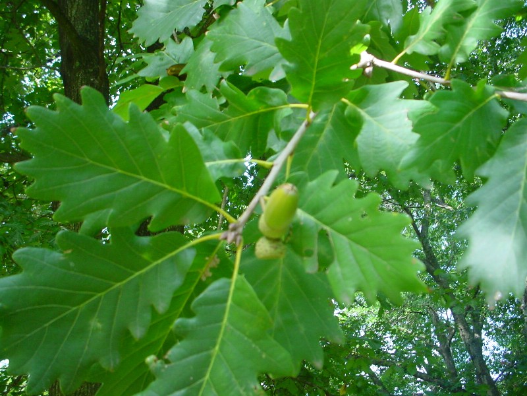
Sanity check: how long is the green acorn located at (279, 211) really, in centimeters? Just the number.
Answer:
2.5
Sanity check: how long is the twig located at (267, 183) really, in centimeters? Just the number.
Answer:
7.4
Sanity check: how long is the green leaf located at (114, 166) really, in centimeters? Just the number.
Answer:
9.8
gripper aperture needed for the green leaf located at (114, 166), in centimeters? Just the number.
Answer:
5.9
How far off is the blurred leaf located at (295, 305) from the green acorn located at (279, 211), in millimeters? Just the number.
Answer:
70
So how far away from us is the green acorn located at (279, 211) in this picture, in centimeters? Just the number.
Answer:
30.6
